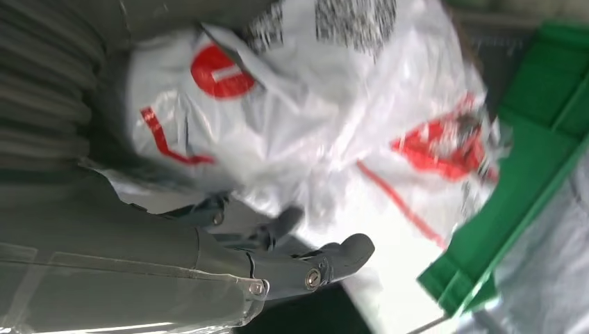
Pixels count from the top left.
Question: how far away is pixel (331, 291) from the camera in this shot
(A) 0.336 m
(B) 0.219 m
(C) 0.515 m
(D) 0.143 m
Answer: (A) 0.336 m

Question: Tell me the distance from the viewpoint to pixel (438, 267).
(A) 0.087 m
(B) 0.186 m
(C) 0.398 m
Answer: (C) 0.398 m

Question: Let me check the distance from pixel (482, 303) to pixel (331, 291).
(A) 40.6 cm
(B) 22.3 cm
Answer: (B) 22.3 cm

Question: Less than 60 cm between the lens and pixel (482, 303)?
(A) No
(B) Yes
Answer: (B) Yes

